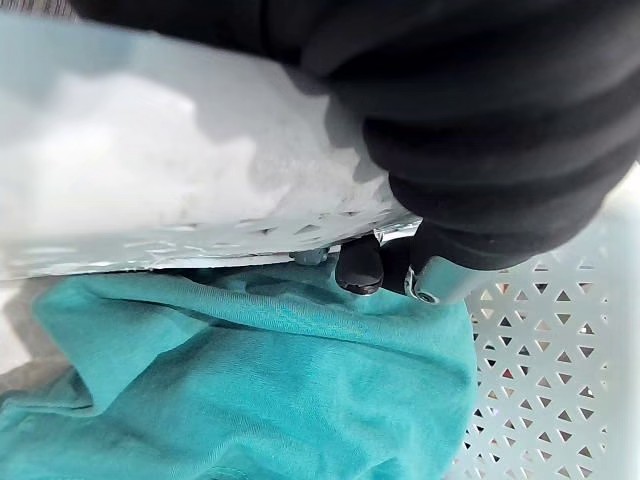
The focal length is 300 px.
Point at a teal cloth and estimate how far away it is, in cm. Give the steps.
Location: (230, 390)
Endpoints: (74, 368), (475, 368)
Size in the image = 475 - 74 = 401 px
Actual size: about 14.5 cm
Depth = focal length * actual size / size in the image = 300 * 14.5 / 401 = 10.8 cm
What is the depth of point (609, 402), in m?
0.131
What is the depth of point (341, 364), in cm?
11.4
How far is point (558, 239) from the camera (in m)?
0.068
